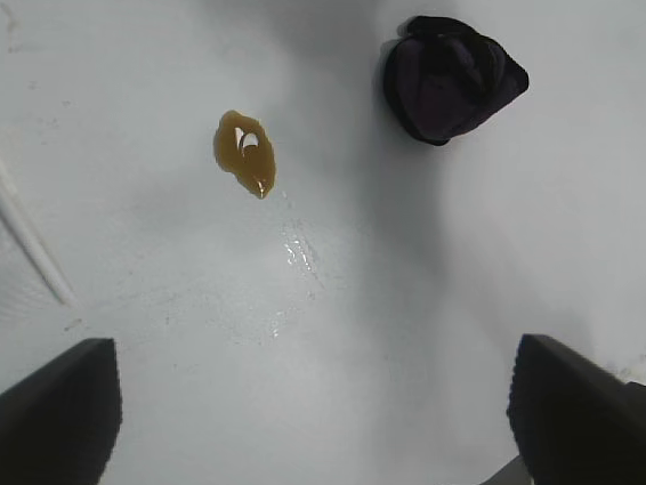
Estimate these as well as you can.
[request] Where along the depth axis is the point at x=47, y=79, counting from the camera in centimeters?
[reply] 22.2 centimetres
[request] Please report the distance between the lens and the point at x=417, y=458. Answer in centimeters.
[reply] 39.4 centimetres
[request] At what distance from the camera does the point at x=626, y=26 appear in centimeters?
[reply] 47.1 centimetres
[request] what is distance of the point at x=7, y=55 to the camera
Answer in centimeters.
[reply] 21.3 centimetres
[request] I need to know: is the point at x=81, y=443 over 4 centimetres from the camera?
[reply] yes
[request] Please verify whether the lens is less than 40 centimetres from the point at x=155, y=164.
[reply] yes
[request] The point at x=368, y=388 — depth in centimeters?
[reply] 35.7 centimetres
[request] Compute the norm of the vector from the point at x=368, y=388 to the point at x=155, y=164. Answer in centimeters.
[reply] 18.8 centimetres
